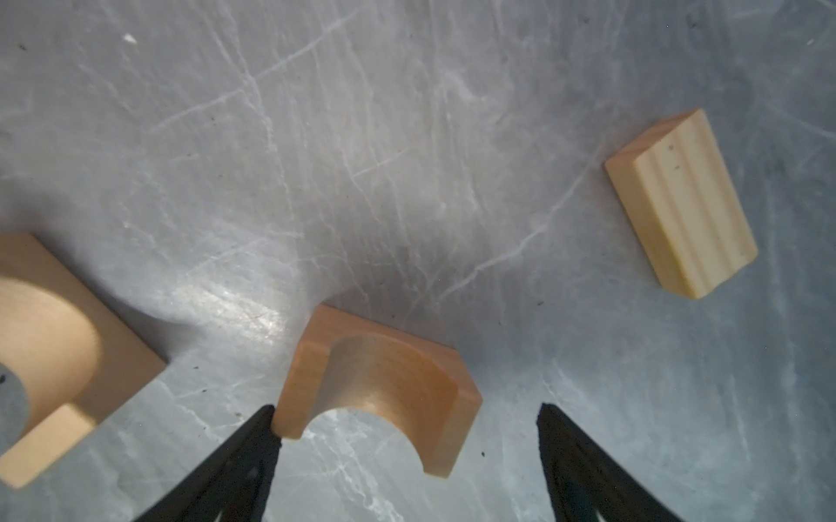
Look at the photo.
How should I move — left/right, up/down — so the gripper aims at the small wood block located at x=669, y=175? Report lengths in centimetres. Leave out the unit. Positive means right and down.
Answer: 9.1, -6.5
Robot self-check: advance 2 centimetres in gripper direction; still short of the small wood block located at x=669, y=175?
Answer: yes
